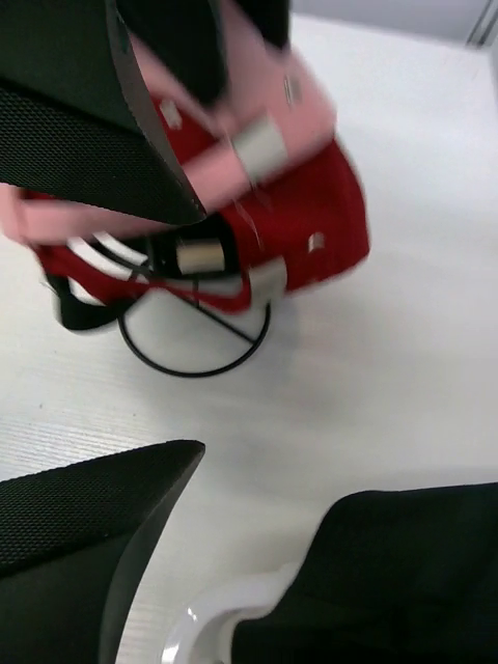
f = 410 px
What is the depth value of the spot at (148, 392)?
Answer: 35.0 cm
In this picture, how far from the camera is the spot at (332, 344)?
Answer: 38.9 cm
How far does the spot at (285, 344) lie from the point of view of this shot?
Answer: 38.3 cm
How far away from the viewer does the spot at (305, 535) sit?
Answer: 31.5 cm
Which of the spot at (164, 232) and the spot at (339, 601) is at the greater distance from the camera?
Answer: the spot at (339, 601)
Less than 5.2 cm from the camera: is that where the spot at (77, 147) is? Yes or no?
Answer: no
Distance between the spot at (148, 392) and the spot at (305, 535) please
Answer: 17.1 cm
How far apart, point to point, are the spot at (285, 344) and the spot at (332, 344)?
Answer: 4.5 cm
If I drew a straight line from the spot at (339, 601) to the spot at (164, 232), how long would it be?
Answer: 20.0 cm
